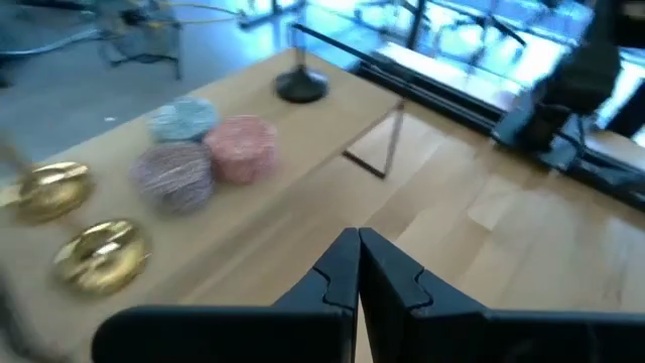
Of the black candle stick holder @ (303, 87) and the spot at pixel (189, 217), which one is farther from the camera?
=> the black candle stick holder @ (303, 87)
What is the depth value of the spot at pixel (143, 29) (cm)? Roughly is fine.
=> about 205 cm
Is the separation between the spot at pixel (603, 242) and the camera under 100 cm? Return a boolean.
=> true
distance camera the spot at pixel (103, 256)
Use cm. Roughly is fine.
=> about 24 cm
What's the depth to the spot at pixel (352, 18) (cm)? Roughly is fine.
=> about 286 cm
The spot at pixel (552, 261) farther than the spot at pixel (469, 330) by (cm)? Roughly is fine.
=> about 39 cm
